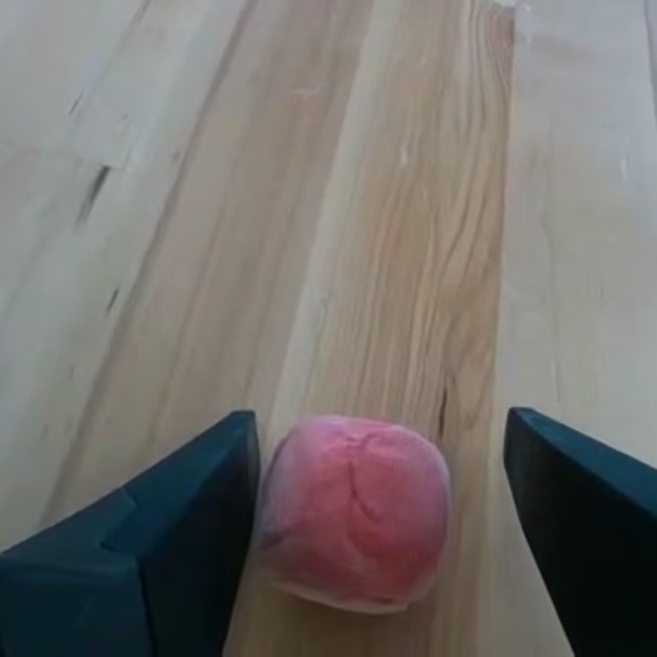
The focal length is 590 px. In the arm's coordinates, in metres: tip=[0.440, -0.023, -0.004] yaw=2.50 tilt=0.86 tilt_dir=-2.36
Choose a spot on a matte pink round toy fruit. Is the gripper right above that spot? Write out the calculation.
Matte pink round toy fruit: pixel (356, 510)
Where the gripper would land: (377, 437)
Offset right in the picture ≈ -0.006 m
Offset up in the picture ≈ -0.016 m
Picture right, in the arm's axes = (cos(yaw), sin(yaw)) = (cos(2.50), sin(2.50)) = (-0.801, 0.598)
Picture up, in the arm's axes = (-sin(yaw), cos(yaw)) = (-0.598, -0.801)
Move = offset right * picture right + offset up * picture up = -0.006 * (-0.801, 0.598) + (-0.016) * (-0.598, -0.801) = (0.014, 0.009) m
New position = tip + move = (0.440, -0.023) + (0.014, 0.009) = (0.454, -0.014) m
Distance to move = sqrt(0.014^2 + 0.009^2) = 0.017 m
Lined up (within 0.02 m)? 0.017 < 0.02, so yes
